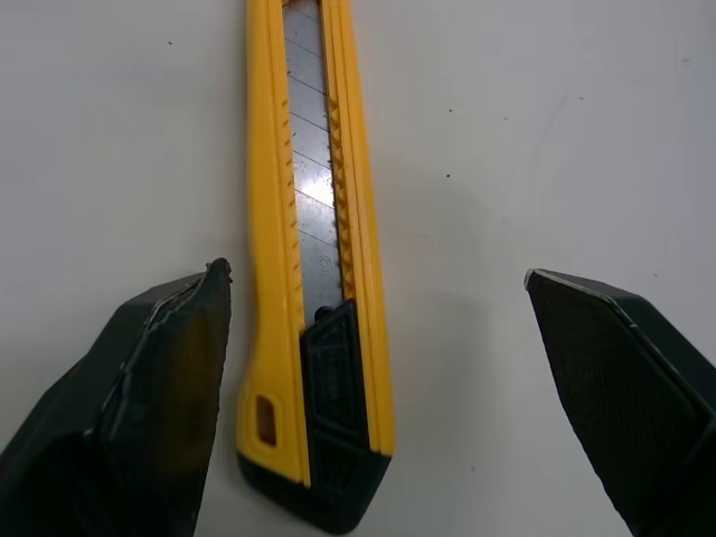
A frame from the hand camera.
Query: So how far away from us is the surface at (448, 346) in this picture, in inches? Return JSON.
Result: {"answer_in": 4.4}
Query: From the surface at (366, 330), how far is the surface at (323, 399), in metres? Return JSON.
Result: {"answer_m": 0.018}
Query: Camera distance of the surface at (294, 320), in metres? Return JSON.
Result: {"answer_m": 0.096}
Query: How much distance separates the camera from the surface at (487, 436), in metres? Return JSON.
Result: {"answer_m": 0.106}
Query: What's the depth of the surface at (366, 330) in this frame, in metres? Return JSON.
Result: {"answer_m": 0.099}
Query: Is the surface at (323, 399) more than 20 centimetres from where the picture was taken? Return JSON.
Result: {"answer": false}
